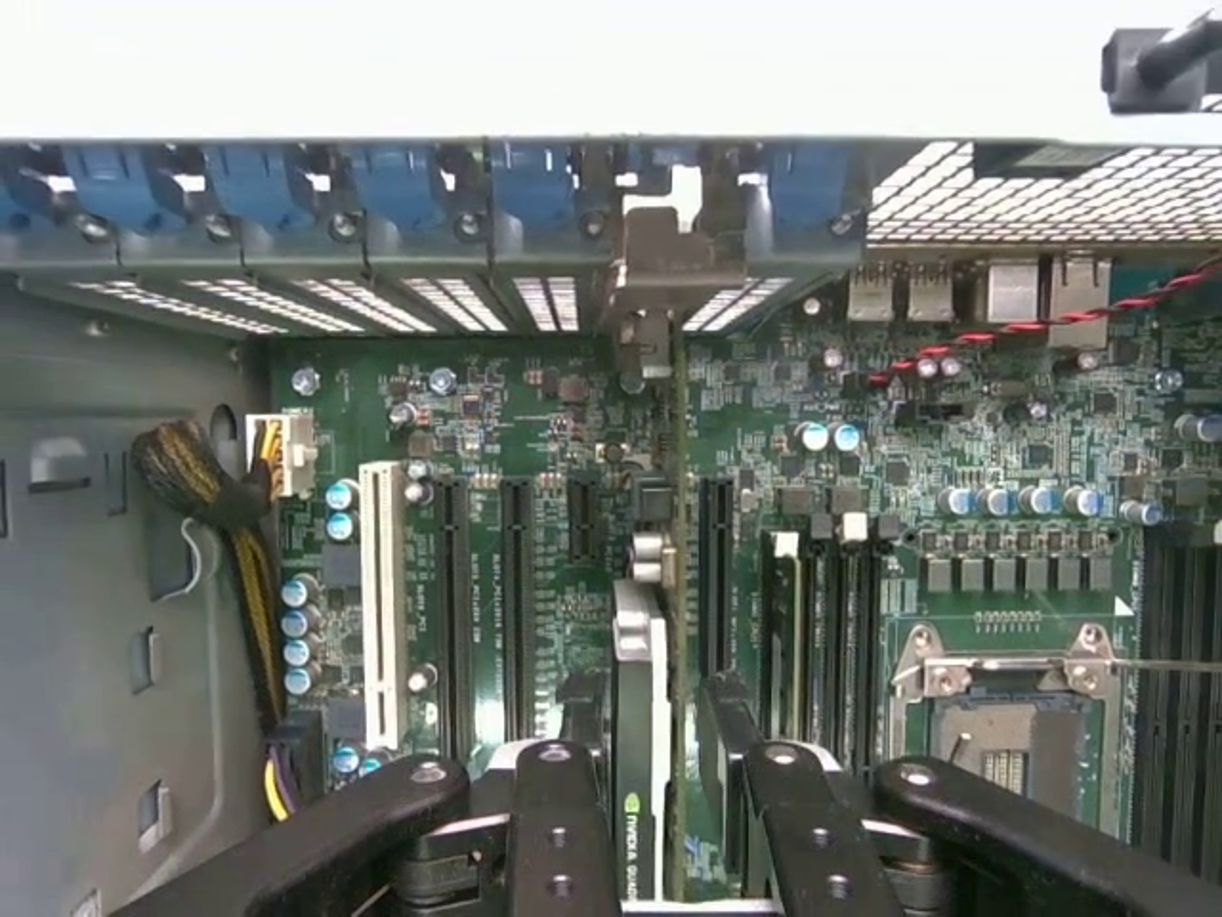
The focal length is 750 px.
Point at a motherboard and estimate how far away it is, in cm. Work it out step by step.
Pixel: (909, 554)
Edges: (283, 635), (1166, 567)
Size in pixels = √((1166 - 283)² + (635 - 567)²) = 886 px
Actual size ≈ 27.9 cm
Distance from the camera = focal length × actual size / size in pixels = 750 × 27.9 / 886 = 23.6 cm
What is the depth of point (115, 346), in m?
0.16
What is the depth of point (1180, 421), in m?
0.24
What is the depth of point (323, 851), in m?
0.08
